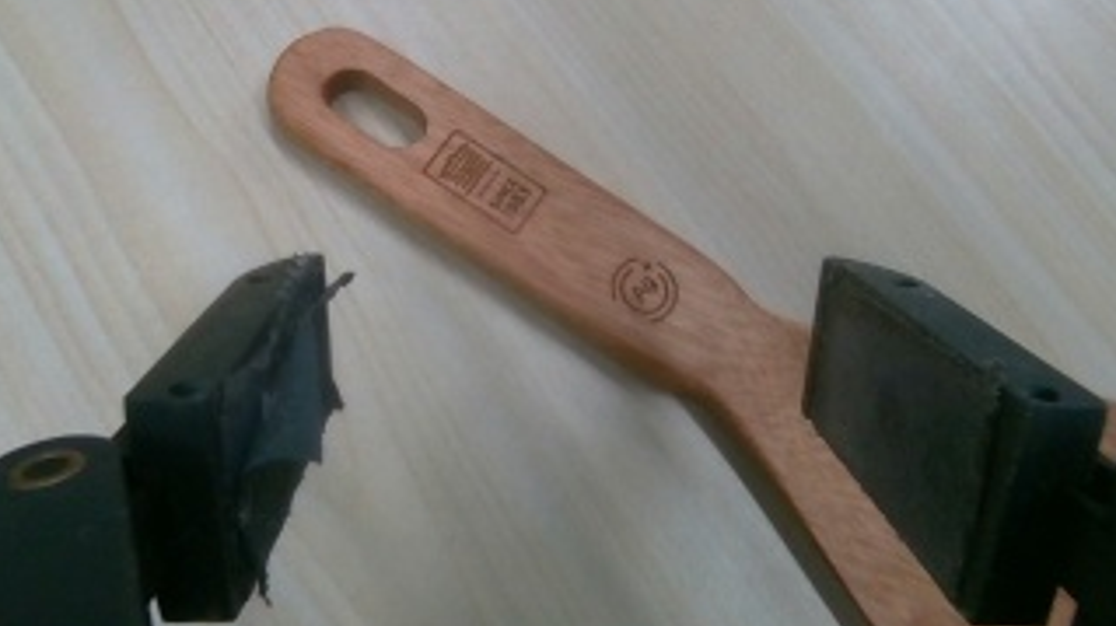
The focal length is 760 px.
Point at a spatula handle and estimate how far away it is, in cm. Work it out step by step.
Pixel: (530, 208)
Opposite edges: (288, 54), (740, 360)
Size in pixels = √((740 − 288)² + (360 − 54)²) = 546 px
Real size ≈ 10.0 cm
Depth = focal length × real size ÷ size in pixels = 760 × 10.0 ÷ 546 = 13.9 cm
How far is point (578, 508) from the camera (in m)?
0.131
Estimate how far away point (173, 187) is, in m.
0.139
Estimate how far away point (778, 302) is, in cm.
14.8
